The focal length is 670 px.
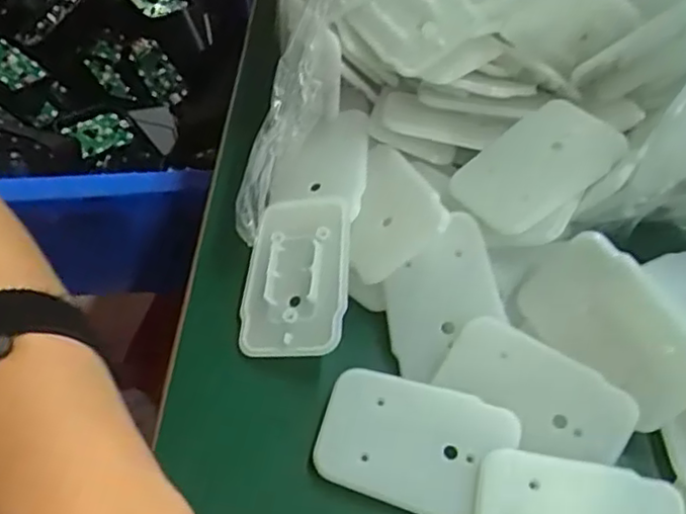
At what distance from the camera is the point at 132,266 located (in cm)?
52.0

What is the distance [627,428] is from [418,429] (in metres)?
0.073

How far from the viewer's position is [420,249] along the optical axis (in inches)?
10.20

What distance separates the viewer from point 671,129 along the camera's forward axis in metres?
0.242

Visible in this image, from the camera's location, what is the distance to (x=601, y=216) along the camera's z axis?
26.3 cm

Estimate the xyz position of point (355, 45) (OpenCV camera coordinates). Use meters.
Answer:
(0.006, -0.095, 0.299)

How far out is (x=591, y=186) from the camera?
259 millimetres

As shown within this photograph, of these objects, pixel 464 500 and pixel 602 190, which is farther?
pixel 602 190

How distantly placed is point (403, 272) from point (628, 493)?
10.9 centimetres

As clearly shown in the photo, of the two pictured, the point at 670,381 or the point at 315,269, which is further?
the point at 315,269

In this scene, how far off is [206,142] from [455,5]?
0.322m

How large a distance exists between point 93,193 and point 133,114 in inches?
5.22

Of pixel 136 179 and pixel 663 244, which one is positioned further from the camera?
pixel 136 179

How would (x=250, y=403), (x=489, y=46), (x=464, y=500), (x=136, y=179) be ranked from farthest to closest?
(x=136, y=179), (x=489, y=46), (x=250, y=403), (x=464, y=500)

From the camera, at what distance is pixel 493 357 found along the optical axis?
252 millimetres

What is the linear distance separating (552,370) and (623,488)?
0.147 feet

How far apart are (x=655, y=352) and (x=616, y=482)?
46mm

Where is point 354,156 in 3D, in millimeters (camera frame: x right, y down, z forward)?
(5, -43, 290)

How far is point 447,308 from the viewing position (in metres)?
0.261

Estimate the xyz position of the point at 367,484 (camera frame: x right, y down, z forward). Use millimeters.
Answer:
(9, 79, 235)

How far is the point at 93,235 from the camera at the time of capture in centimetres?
50.0

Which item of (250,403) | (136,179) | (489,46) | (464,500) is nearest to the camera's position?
(464,500)

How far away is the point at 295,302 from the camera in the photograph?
0.876ft
